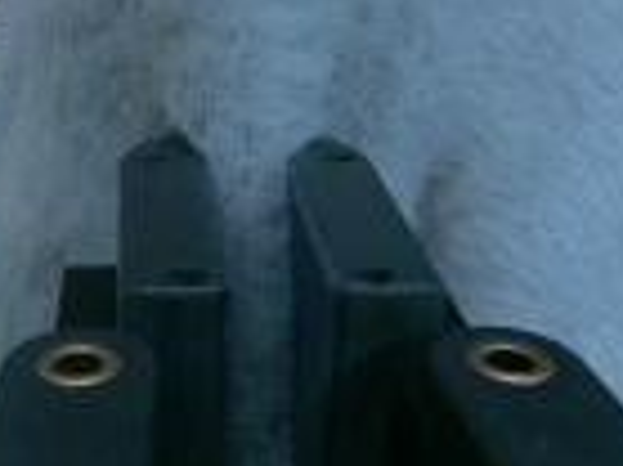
The camera sees the spot at pixel (154, 333) at a depth of three inches.
Along the optical axis, the spot at pixel (369, 100) lies beyond the spot at pixel (78, 338) by two inches.
Along the camera's viewing axis, the spot at pixel (87, 378) is three inches out.
Seen from the camera, the spot at pixel (333, 172) lies at a depth of four inches.
The camera is separated from the spot at pixel (217, 141) by four inches.
Looking through the camera, the spot at pixel (333, 56) is about five inches away.
